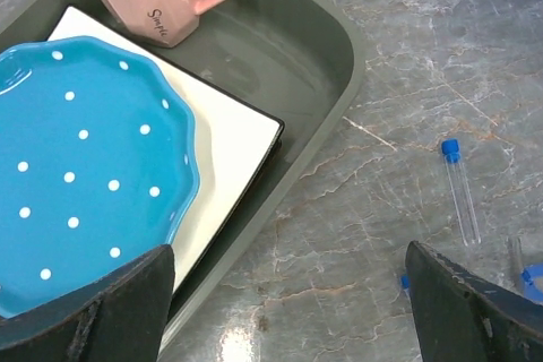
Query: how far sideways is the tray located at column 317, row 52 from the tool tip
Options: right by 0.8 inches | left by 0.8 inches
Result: right by 0.8 inches
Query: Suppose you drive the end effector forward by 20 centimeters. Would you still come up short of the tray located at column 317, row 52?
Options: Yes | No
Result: Yes
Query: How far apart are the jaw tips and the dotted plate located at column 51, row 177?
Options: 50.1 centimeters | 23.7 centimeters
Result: 23.7 centimeters
